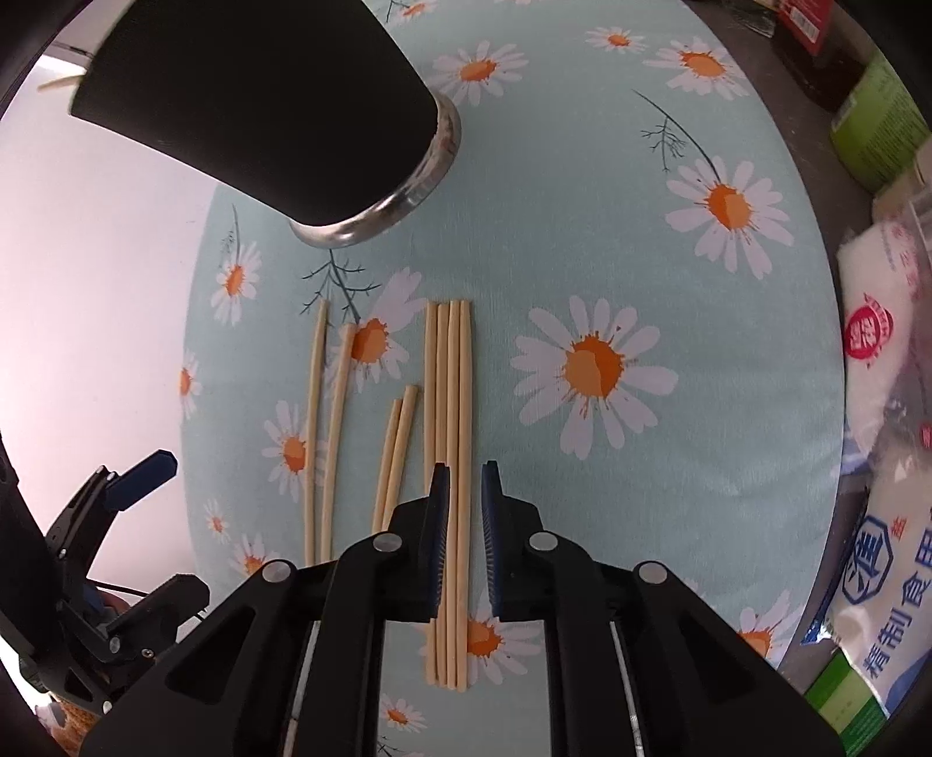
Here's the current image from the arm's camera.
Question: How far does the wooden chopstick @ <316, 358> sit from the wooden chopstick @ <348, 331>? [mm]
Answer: 25 mm

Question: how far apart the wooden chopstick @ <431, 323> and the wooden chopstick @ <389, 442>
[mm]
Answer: 55 mm

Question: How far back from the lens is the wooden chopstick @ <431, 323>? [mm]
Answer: 151 mm

